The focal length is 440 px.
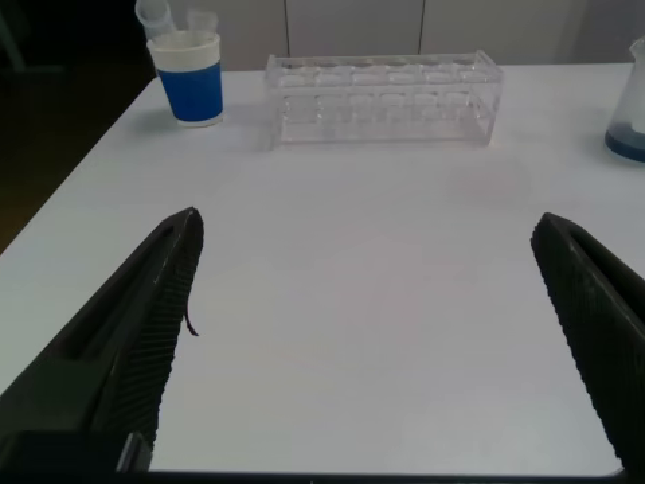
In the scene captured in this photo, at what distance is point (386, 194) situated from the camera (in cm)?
39.6

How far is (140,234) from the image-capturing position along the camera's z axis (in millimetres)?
361

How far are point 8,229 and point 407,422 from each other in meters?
1.900

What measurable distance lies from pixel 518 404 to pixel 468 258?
4.64 inches

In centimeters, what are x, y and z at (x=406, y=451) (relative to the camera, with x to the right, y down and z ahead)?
(4.3, 10.7, 22.2)

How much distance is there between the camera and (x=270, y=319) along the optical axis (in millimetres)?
289

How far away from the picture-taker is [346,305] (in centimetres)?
29.7

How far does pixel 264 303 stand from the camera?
30.1 cm

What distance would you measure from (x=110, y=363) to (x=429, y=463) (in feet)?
0.634

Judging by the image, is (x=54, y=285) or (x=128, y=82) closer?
(x=54, y=285)

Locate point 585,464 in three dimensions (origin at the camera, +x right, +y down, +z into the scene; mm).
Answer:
(132, 112, 215)

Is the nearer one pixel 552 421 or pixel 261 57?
pixel 552 421

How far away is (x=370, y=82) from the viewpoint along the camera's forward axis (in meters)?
0.438

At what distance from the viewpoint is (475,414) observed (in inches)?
9.28

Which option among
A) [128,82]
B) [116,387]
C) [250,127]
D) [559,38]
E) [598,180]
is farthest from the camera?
[128,82]

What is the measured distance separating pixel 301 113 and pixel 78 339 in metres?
0.409

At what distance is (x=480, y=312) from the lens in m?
0.289

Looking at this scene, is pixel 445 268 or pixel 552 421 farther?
pixel 445 268

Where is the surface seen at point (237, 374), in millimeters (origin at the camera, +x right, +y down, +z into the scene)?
(-51, 79, 259)

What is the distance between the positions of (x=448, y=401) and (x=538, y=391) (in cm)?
5.3

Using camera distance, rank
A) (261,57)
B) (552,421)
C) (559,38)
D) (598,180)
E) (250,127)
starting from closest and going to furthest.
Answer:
(552,421) → (598,180) → (250,127) → (559,38) → (261,57)

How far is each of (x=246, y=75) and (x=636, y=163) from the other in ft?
1.663

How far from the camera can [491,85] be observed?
17.07 inches
